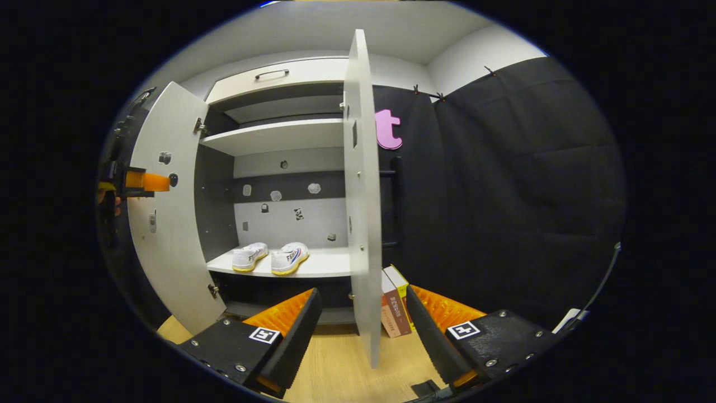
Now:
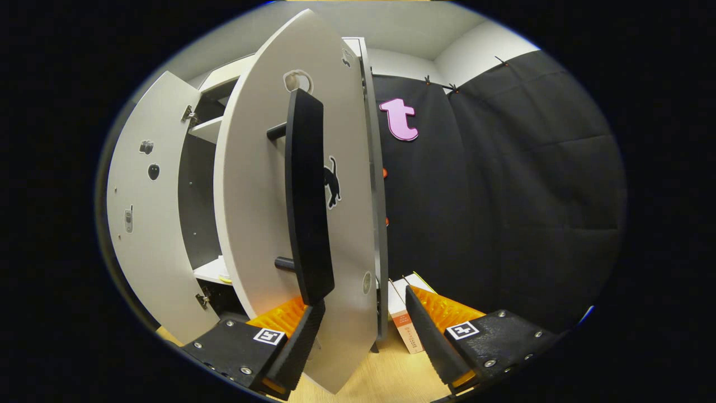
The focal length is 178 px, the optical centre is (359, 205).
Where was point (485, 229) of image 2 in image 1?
[460, 230]
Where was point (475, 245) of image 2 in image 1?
[451, 244]
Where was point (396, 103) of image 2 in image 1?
[384, 113]
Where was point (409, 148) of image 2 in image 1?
[393, 156]
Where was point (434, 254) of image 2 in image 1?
[412, 251]
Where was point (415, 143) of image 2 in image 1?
[399, 151]
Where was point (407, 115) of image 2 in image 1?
[393, 125]
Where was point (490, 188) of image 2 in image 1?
[467, 193]
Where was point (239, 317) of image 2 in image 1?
[244, 306]
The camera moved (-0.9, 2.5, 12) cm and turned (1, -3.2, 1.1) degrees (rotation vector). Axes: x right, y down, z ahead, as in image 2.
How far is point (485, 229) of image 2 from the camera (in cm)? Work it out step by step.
Same point in image 1: (460, 230)
Lens distortion: too large to triangulate
Depth ≈ 72.8 cm
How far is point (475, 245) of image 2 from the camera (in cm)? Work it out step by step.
Same point in image 1: (451, 244)
Lens distortion: too large to triangulate
Depth ≈ 77.1 cm
